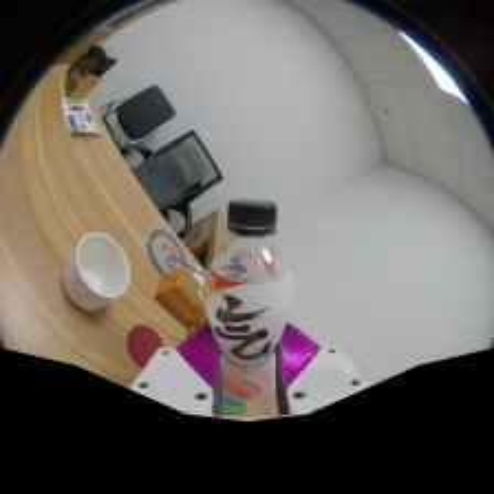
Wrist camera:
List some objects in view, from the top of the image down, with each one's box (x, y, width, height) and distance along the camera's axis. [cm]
1. black office chair: [99, 84, 77, 73]; 95.7 cm
2. black office chair: [126, 130, 97, 108]; 101.6 cm
3. cardboard box: [183, 210, 44, 59]; 107.4 cm
4. white cup: [64, 232, 66, 79]; 23.0 cm
5. orange box: [154, 267, 53, 66]; 36.9 cm
6. dark red coaster: [128, 324, 37, 44]; 27.5 cm

